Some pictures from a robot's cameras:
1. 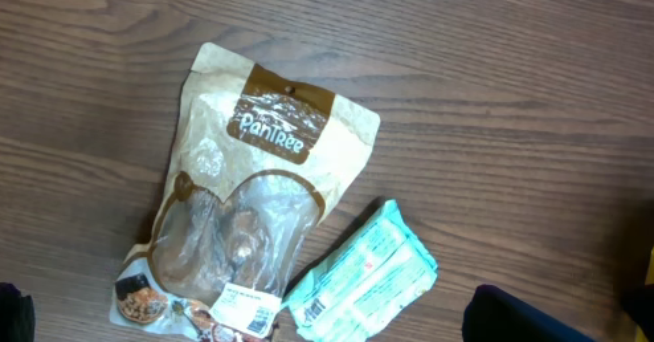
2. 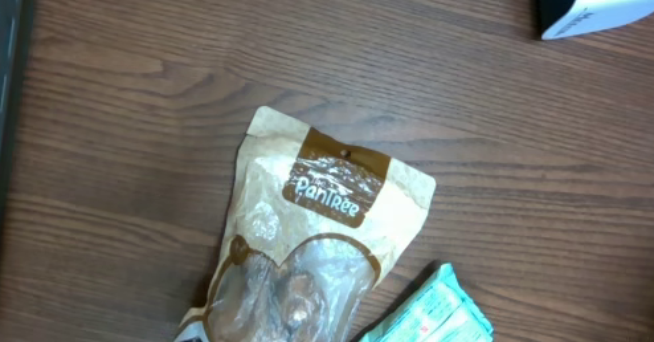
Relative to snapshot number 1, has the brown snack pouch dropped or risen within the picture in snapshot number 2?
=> Dropped
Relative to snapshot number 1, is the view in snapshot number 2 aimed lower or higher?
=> Higher
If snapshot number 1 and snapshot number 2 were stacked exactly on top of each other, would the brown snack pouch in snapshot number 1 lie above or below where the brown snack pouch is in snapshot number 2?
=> Above
